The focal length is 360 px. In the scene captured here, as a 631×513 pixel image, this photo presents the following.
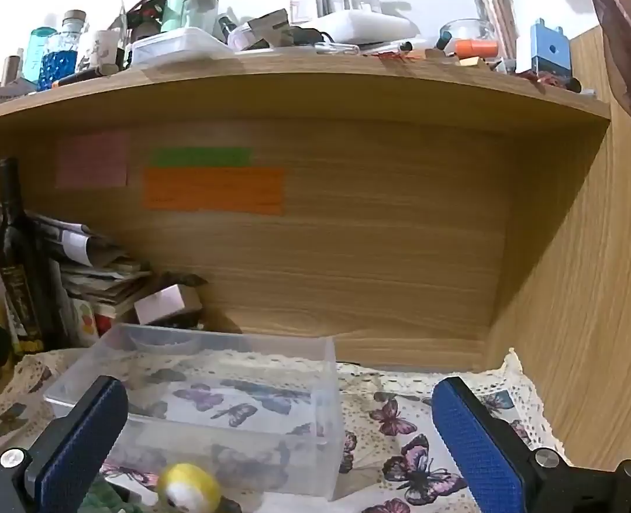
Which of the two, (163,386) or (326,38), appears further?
(163,386)

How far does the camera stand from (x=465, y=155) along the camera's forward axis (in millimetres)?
446

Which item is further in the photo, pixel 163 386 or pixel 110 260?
pixel 110 260

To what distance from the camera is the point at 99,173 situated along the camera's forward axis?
1.573ft

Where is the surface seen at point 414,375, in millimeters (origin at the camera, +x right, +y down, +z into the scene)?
(131, 151, 434)

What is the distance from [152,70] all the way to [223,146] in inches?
8.86

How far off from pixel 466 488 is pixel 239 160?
1.528 feet

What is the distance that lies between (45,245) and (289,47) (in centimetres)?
37.3

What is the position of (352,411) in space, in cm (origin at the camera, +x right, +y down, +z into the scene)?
(4.3, 17.0, 37.0)

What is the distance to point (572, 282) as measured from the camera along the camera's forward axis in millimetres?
294

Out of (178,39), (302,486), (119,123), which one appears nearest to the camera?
(178,39)

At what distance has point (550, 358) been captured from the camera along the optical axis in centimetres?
31.6

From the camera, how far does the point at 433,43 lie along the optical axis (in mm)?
253

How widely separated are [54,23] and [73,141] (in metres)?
0.20

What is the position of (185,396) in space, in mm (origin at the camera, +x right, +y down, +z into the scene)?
(-149, 161, 375)

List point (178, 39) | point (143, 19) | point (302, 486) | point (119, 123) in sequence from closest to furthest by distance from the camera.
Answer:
point (178, 39) < point (302, 486) < point (143, 19) < point (119, 123)

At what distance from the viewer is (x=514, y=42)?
331 mm

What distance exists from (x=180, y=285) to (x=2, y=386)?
30.7cm

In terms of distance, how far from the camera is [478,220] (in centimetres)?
46.5

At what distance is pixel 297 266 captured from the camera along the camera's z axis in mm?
497

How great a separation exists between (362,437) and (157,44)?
396 millimetres

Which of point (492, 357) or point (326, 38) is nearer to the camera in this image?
point (326, 38)

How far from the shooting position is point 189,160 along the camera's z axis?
472 mm
